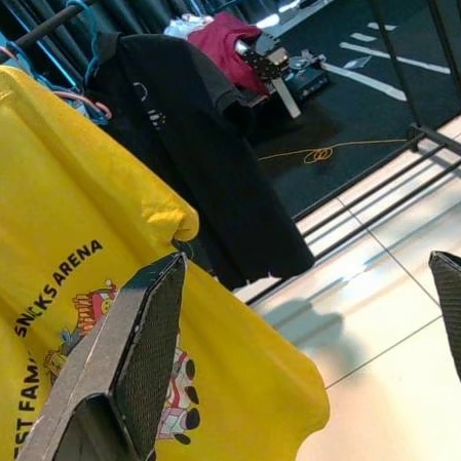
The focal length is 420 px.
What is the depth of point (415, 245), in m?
1.191
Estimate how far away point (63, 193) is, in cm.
38.7
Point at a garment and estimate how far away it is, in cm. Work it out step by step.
Pixel: (171, 138)
Edge pixels: (112, 34), (296, 274)
Apparent size = √((296 - 112)² + (274 - 34)²) = 302 px
Real size ≈ 64.4 cm
Distance = focal length · real size / apparent size = 420 · 64.4 / 302 = 89.6 cm
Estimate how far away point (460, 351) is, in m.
0.100
